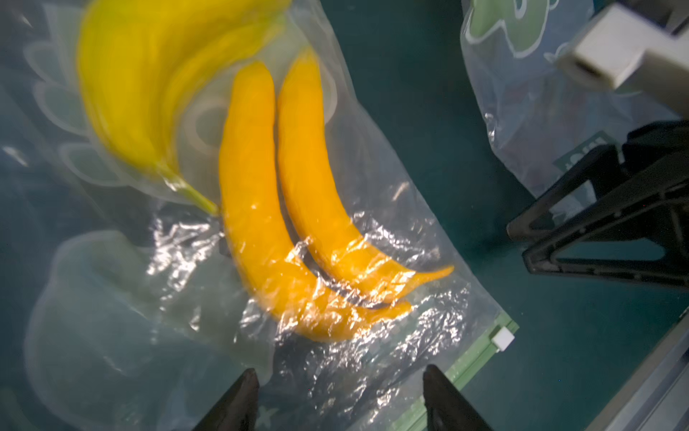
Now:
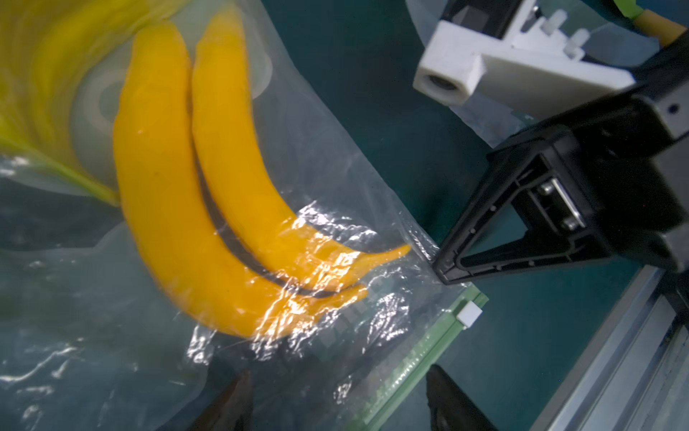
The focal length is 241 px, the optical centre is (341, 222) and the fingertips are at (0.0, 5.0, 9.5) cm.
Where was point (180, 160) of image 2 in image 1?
[269, 182]
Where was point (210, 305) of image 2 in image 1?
[290, 307]
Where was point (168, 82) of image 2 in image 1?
[265, 114]
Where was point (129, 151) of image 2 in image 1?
[232, 174]
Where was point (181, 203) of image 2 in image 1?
[272, 219]
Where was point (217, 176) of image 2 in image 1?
[300, 199]
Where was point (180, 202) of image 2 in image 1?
[271, 218]
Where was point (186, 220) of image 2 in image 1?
[275, 234]
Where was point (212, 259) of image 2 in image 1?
[293, 268]
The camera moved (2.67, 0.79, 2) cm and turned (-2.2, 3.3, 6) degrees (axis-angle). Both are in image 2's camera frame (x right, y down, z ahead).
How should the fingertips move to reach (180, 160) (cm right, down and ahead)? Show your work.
Match in image 1: (269, 182)
Lens distortion: small
Corrected for the turn = (269, 182) rotated by (2.2, -3.3, -6) degrees = (249, 180)
Shift in x = 249 - 180 = 69 px
Pixels from centre = 249 - 341 = -92 px
Depth = (focal length × move right - pixels from centre × move ahead) / shift = (241 × 2.67 - (-92) × 2) / 69 = (643.47 - (-184)) / 69 = 827.47 / 69 = 12.0 cm
Right of the camera ≈ -8.0 cm
Down from the camera ≈ -2.9 cm
From the fingertips = (right, down, depth) - fingertips = (-8.0, -2.9, 12.0) - (0.0, 5.0, 9.5) = (-8.0, -7.9, 2.5) cm
Between the fingers? no
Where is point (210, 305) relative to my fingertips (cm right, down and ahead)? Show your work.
Match in image 1: (290, 307)
Lens distortion: small
Corrected for the turn = (290, 307) rotated by (2.2, -3.3, -6) degrees = (285, 303)
Shift in x = 285 - 210 = 75 px
Pixels from centre = 285 - 341 = -56 px
Depth = (focal length × move right - pixels from centre × move ahead) / shift = (241 × 2.67 - (-56) × 2) / 75 = (643.47 - (-112)) / 75 = 755.47 / 75 = 10.1 cm
Right of the camera ≈ -5.5 cm
Down from the camera ≈ 3.2 cm
From the fingertips = (right, down, depth) - fingertips = (-5.5, 3.2, 10.1) - (0.0, 5.0, 9.5) = (-5.5, -1.8, 0.6) cm
Between the fingers? no
